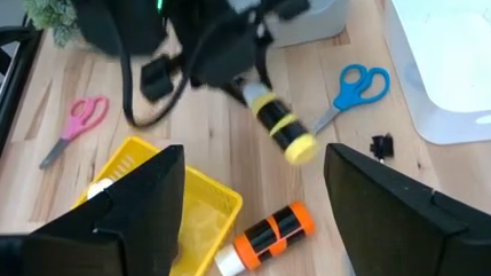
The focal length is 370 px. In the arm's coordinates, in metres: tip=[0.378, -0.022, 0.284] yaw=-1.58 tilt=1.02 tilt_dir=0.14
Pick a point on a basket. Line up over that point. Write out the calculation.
Basket: pixel (490, 85)
Spot straight below the gripper: below the image
Gap right in the image ≈ 0.224 m
Gap up in the image ≈ 0.211 m
Image right, in the arm's axes = (cos(yaw), sin(yaw)) = (cos(-1.58), sin(-1.58)) = (-0.009, -1.000)
Image up, in the arm's axes = (-sin(yaw), cos(yaw)) = (1.000, -0.009)
Move = gap right * image right + gap up * image up = 0.224 * (-0.009, -1.000) + 0.211 * (1.000, -0.009) = (0.209, -0.226) m
Goal = tip + move = (0.378, -0.022) + (0.209, -0.226) = (0.587, -0.248) m
Distance to move = sqrt(0.209^2 + (-0.226)^2) = 0.308 m
Lined up before the move (within 0.02 m)? 0.308 >= 0.02, so no
